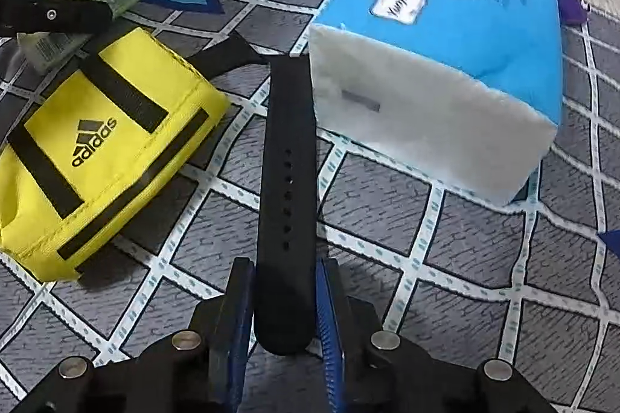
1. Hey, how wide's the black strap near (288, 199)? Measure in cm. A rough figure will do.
I'd estimate 2 centimetres.
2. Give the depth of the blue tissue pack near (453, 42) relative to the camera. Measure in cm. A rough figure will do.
Approximately 10 centimetres.
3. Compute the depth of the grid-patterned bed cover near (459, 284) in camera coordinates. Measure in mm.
I'd say 118 millimetres.
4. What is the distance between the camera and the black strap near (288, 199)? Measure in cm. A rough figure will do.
Around 14 centimetres.
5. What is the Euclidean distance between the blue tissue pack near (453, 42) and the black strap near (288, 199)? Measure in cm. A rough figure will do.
It comes to 8 centimetres.
